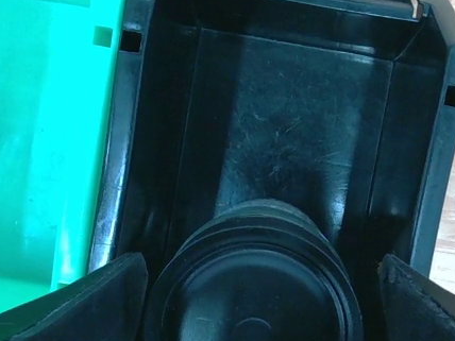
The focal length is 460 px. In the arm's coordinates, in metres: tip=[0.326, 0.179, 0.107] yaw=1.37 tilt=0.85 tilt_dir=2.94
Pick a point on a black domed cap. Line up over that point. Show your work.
Black domed cap: pixel (253, 320)
Spot straight below the gripper: (258, 265)
Offset right in the image ~ 0.000 m
Offset up in the image ~ -0.010 m
Image right, in the arm's axes = (cos(yaw), sin(yaw)) = (cos(1.37), sin(1.37)) = (0.199, 0.980)
Image up, in the arm's axes = (-sin(yaw), cos(yaw)) = (-0.980, 0.199)
Move = offset right * image right + offset up * image up = 0.000 * (0.199, 0.980) + (-0.010) * (-0.980, 0.199) = (0.010, -0.002) m
New position = tip + move = (0.326, 0.179) + (0.010, -0.002) = (0.336, 0.177) m
Distance to move = sqrt(0.010**2 + (-0.002)**2) = 0.010 m
Already lined up (within 0.02 m)? 0.010 < 0.02, so yes
